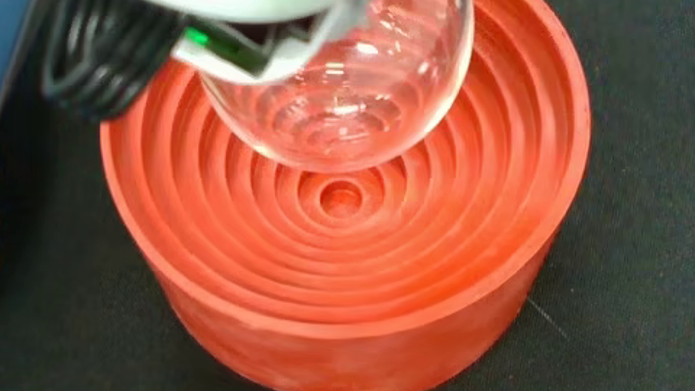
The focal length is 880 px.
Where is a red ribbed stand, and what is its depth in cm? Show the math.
Position in the image: (354, 287)
Opposite edges: (162, 286), (587, 102)
Size in pixels = sqrt((587 - 162)^2 + (286 - 102)^2) = 463 px
Actual size: about 8.8 cm
Distance from the camera = focal length * actual size / size in pixels = 880 * 8.8 / 463 = 16.7 cm
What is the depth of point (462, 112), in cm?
18.8
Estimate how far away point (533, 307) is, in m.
0.20
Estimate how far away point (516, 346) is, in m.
0.20
